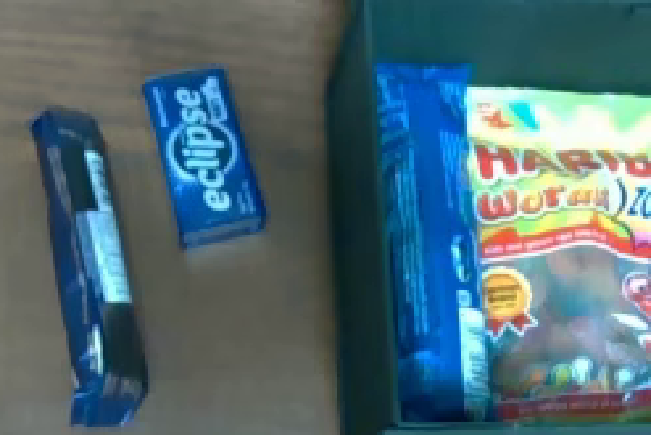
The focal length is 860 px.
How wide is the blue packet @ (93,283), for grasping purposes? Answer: For the blue packet @ (93,283), the width is 2.8 centimetres.
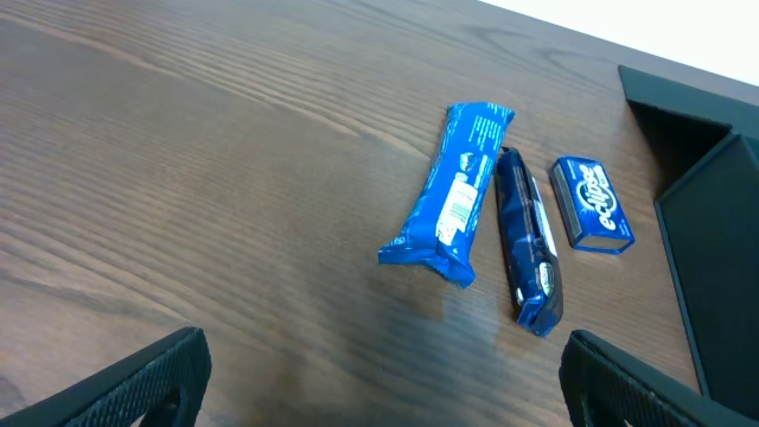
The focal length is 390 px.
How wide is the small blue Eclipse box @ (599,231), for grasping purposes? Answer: For the small blue Eclipse box @ (599,231), the width is 4.3 centimetres.
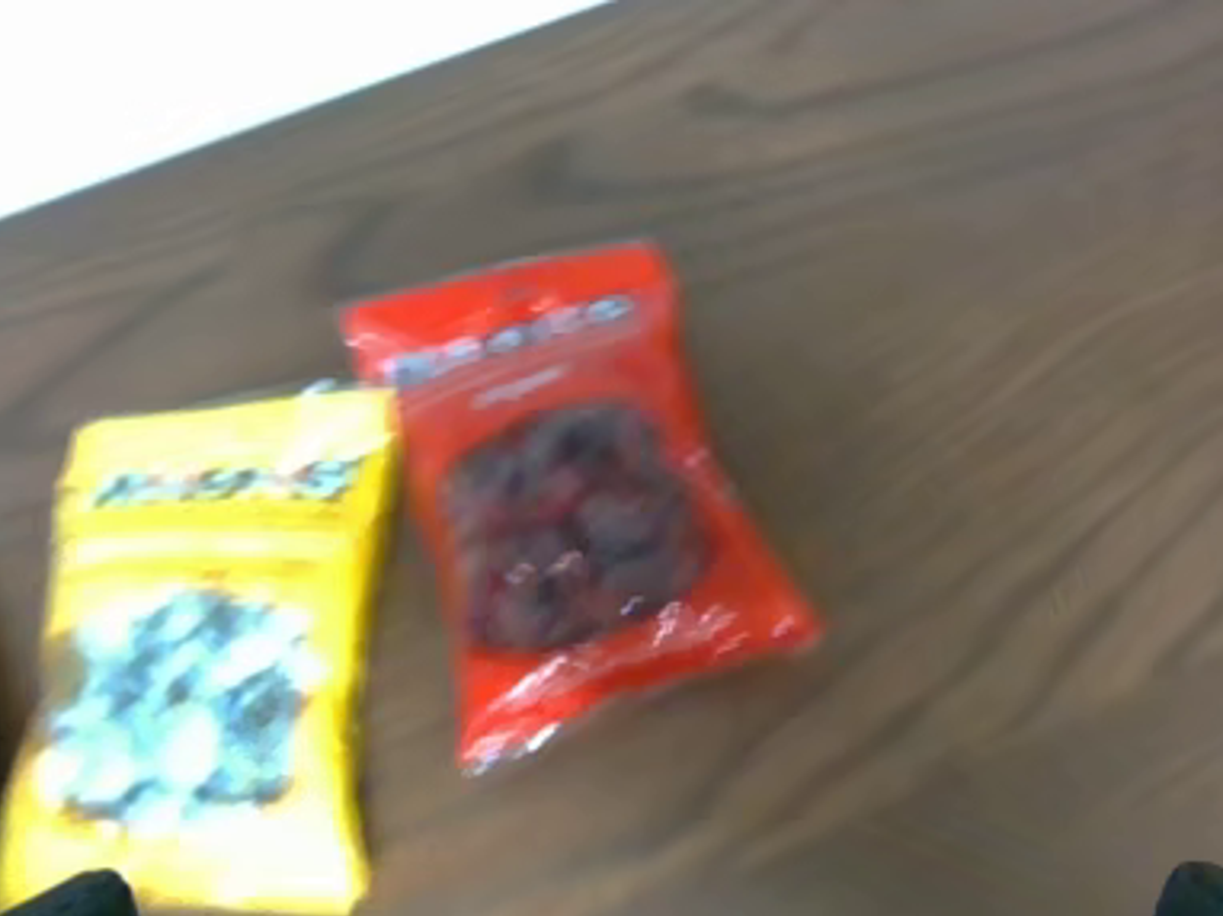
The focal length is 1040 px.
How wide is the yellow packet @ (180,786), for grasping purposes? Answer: For the yellow packet @ (180,786), the width is 10.0 centimetres.
